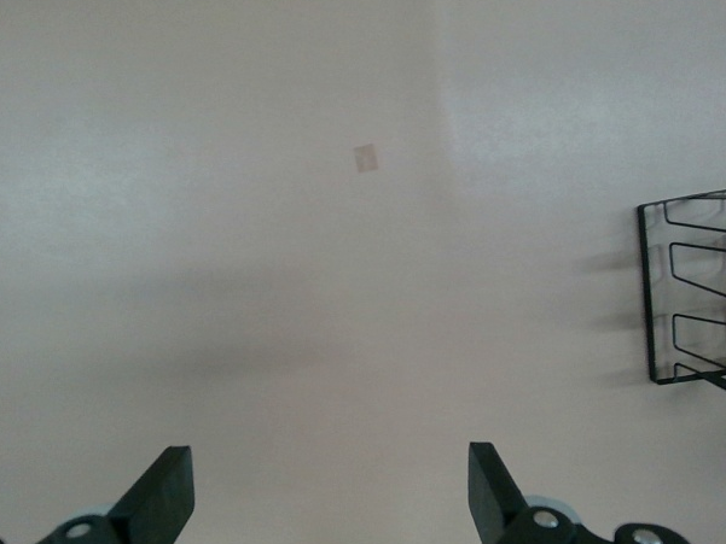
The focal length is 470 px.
The camera sees pixel <579, 230> at a depth of 557 millimetres.
Pixel <238, 57> sits 531 millimetres from the camera.
Measured from the camera, the holder seen at <696, 288> is 566 millimetres away.
From the lens, pixel <272, 252> is about 567 millimetres away.
The distance between the camera and pixel <131, 401> comes out to 600 millimetres.
